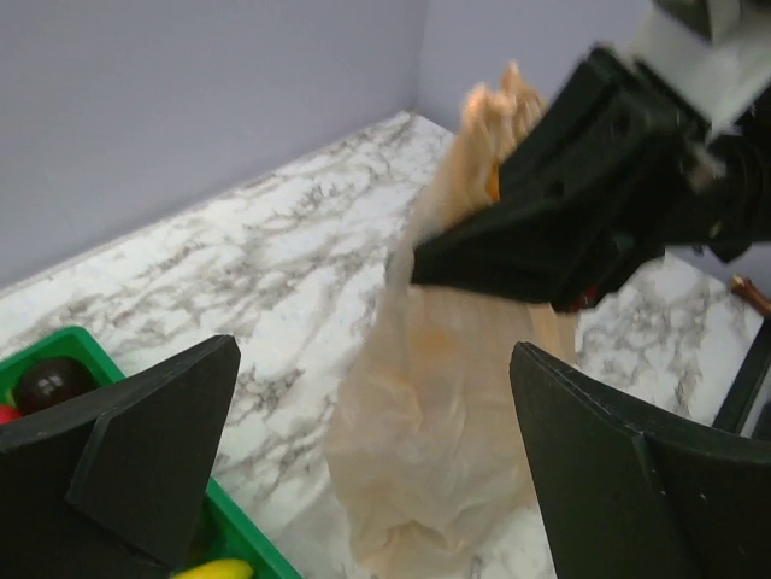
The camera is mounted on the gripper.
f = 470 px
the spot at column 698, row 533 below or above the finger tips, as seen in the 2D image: below
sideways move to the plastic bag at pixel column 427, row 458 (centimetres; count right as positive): 3.1
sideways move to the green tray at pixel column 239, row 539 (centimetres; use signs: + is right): -12.0
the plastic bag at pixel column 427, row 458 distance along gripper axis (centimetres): 3.1
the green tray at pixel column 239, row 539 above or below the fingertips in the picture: below
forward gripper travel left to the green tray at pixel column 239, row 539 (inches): 0.6
